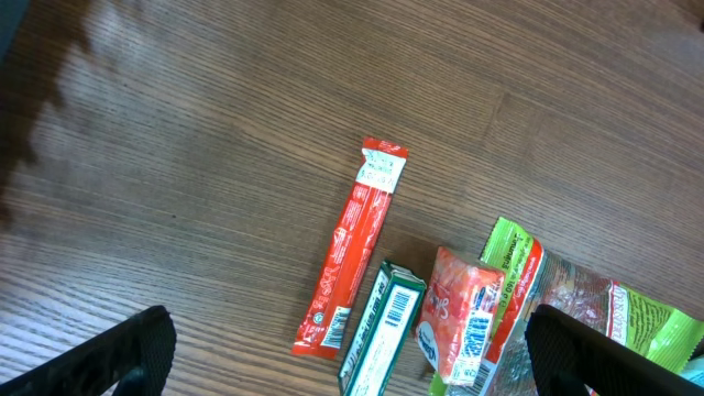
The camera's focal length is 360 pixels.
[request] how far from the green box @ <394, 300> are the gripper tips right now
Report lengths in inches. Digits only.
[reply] 5.3
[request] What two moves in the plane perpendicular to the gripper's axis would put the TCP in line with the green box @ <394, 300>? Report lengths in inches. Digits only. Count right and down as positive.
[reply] 1.0, 3.3
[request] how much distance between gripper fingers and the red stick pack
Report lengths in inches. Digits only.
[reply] 5.6
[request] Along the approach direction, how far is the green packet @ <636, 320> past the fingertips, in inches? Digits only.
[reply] 4.9
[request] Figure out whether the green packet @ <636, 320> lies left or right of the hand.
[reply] right
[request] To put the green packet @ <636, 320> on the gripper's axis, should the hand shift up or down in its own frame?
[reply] down
